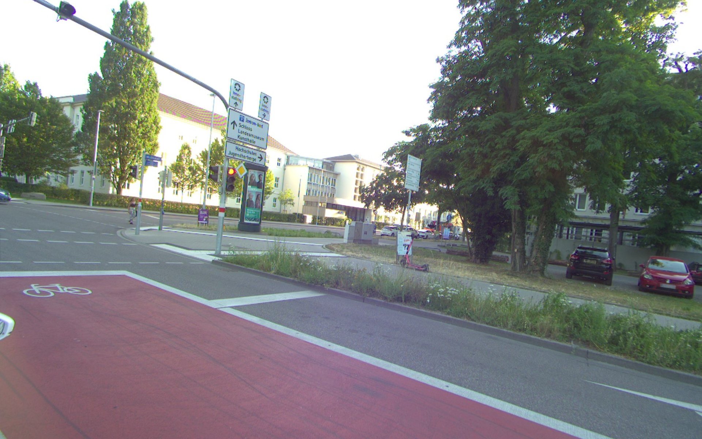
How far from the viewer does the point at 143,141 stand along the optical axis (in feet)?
124

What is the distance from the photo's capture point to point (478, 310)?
23.8 ft

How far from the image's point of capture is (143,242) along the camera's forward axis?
13.9m

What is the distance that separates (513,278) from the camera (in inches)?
546

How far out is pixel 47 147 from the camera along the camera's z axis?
3564 cm

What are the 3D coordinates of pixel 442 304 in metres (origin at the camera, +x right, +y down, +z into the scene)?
(1.89, 1.53, 7.62)

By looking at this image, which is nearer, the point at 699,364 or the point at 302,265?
the point at 699,364

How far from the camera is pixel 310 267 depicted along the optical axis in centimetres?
982

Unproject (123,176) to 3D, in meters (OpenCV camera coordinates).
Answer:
(-24.65, -5.47, 38.84)

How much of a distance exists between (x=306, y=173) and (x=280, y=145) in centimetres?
987

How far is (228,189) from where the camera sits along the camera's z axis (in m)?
49.0

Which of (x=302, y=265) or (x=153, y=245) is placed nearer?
(x=302, y=265)

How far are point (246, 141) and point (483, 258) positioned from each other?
14.4 m

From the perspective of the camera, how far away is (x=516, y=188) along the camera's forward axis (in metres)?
13.9

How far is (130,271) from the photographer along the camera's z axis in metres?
8.05

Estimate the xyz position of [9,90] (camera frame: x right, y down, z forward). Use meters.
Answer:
(-38.28, -14.93, 40.22)

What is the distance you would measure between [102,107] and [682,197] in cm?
5099

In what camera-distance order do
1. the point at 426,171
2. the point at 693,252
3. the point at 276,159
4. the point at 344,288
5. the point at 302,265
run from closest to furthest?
the point at 344,288 → the point at 302,265 → the point at 426,171 → the point at 693,252 → the point at 276,159

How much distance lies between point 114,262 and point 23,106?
39609 millimetres

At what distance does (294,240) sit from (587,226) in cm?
3007

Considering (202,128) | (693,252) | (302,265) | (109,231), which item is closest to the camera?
(302,265)

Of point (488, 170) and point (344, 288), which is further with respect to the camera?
point (488, 170)

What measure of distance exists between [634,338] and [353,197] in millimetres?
73474
